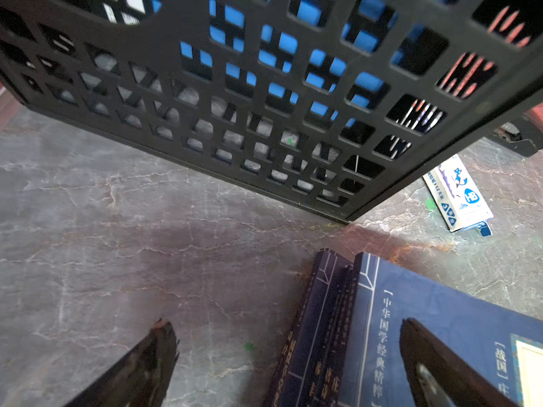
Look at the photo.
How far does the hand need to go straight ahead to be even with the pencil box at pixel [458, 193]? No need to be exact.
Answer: 15cm
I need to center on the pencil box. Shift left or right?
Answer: Right
